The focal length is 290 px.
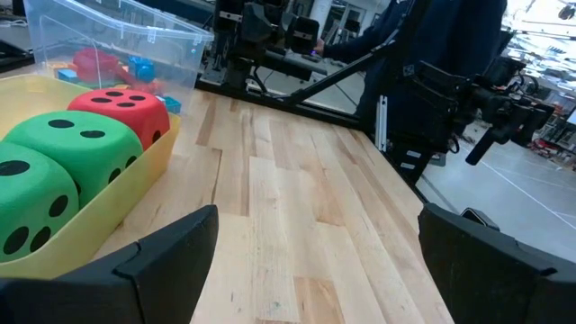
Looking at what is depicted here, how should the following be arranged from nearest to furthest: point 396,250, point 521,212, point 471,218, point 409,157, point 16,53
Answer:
1. point 396,250
2. point 471,218
3. point 16,53
4. point 409,157
5. point 521,212

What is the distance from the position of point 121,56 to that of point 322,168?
1.151 feet

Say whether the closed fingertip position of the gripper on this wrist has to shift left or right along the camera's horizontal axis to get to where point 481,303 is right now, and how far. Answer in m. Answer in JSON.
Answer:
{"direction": "right", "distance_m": 0.039}

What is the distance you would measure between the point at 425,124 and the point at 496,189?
3140mm

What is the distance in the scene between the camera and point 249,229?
32.7 centimetres

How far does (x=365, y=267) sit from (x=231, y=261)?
153mm

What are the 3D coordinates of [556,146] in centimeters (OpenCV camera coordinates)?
(411.7, -28.6, 446.4)

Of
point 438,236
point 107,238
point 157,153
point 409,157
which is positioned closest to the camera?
point 438,236

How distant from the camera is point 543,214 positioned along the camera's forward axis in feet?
10.02

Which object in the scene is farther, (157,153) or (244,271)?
(157,153)

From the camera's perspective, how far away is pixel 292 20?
1.695ft

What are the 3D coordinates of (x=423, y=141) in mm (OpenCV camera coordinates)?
(378, -65, 827)

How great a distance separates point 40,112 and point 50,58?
16.0 cm

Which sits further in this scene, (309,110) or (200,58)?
(309,110)

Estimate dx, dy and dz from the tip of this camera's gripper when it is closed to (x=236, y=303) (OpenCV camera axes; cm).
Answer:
(-5.6, 9.7, 13.4)

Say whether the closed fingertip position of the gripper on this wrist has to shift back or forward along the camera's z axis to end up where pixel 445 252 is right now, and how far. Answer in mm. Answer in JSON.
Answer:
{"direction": "back", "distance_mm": 22}

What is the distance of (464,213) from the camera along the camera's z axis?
430 mm

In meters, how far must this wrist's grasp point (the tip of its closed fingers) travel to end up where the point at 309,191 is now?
0.33

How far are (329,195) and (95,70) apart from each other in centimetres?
38.1

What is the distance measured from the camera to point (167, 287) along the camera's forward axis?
0.240ft

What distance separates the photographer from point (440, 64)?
78.8 centimetres

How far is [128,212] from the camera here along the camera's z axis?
0.29m

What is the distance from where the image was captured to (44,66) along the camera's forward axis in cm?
47.5

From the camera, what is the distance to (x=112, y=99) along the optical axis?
305 mm

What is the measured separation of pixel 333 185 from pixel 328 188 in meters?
0.01

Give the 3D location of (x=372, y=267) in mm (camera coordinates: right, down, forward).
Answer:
(94, 118, 334)
